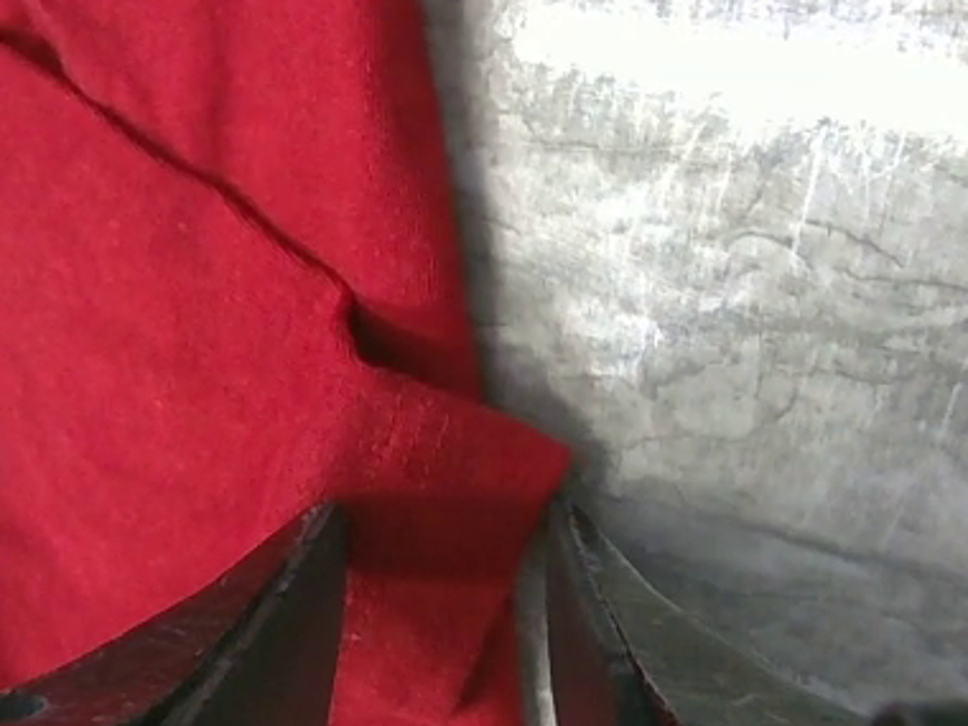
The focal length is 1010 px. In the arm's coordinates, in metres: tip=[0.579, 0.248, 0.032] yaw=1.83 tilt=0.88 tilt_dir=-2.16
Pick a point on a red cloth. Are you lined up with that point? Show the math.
Red cloth: pixel (98, 52)
Spot straight below the gripper: (443, 526)
Gap right in the picture ≈ -0.083 m
Gap up in the picture ≈ 0.072 m
Picture right, in the arm's axes = (cos(yaw), sin(yaw)) = (cos(1.83), sin(1.83)) = (-0.256, 0.967)
Picture up, in the arm's axes = (-sin(yaw), cos(yaw)) = (-0.967, -0.256)
Move = gap right × picture right + gap up × picture up = -0.083 × (-0.256, 0.967) + 0.072 × (-0.967, -0.256) = (-0.048, -0.099) m
Goal = tip + move = (0.579, 0.248) + (-0.048, -0.099) = (0.531, 0.149) m
Distance to move = √((-0.048)² + (-0.099)²) = 0.110 m
Lined up (within 0.02 m)? 0.110 ≥ 0.02, so no
